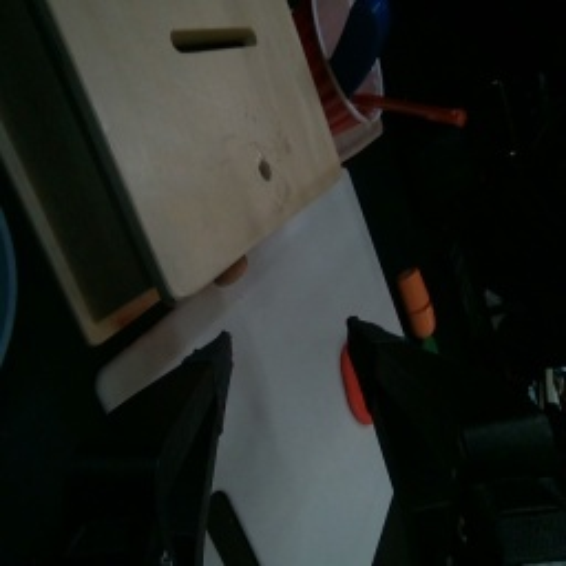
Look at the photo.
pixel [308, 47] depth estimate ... 0.239m
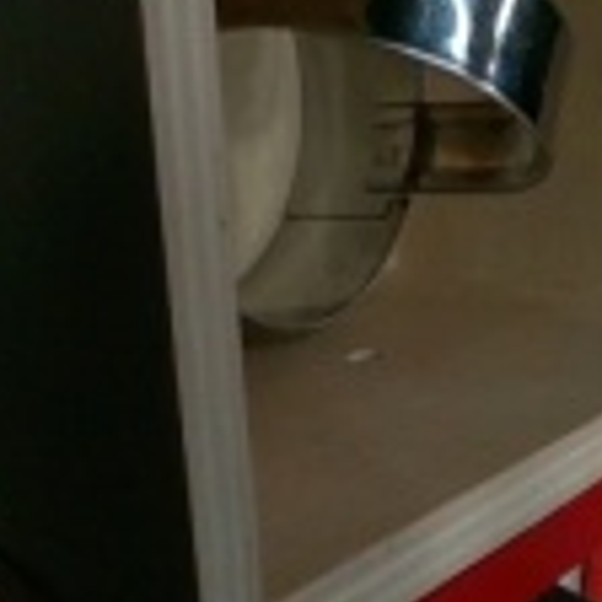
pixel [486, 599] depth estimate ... 0.087m
